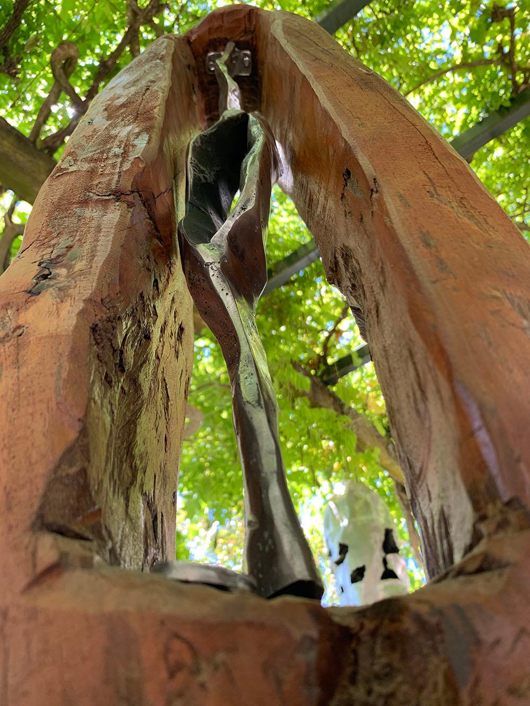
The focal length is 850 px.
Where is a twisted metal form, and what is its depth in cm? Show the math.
Position in the image: (234, 324)
Endpoints: (230, 44), (276, 591)
Size in pixels = √((276 - 230)² + (591 - 44)²) = 549 px
Physical size ≈ 76.7 cm
Distance from the camera = focal length · physical size / size in pixels = 850 · 76.7 / 549 = 118.8 cm
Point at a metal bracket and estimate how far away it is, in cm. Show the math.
Position in the image: (233, 62)
Endpoints: (206, 61), (252, 63)
Size in pixels = √((252 - 206)² + (63 - 61)²) = 46 px
Physical size ≈ 8.9 cm
Distance from the camera = focal length · physical size / size in pixels = 850 · 8.9 / 46 = 164.5 cm
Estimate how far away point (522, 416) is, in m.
0.964
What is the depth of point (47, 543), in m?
0.915
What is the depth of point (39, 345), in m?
1.024
